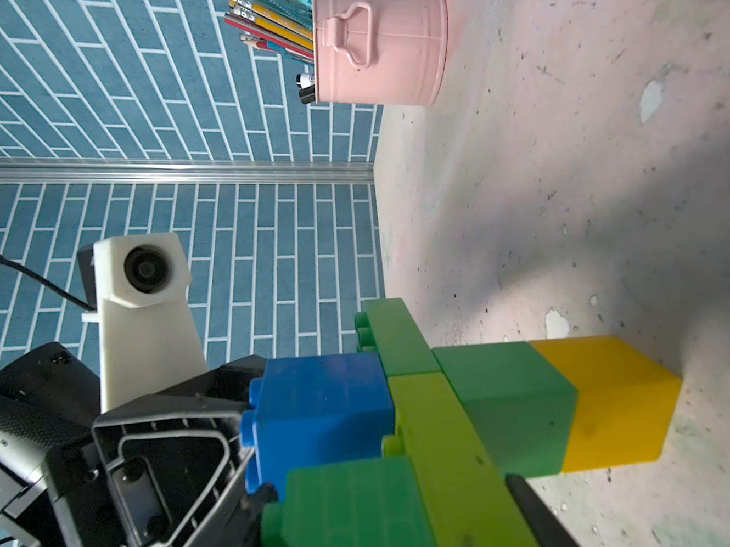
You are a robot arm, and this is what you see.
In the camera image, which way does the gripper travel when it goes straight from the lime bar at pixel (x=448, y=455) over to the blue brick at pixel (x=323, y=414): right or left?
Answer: left
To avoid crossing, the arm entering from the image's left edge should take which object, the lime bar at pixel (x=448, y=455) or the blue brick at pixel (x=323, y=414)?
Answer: the blue brick
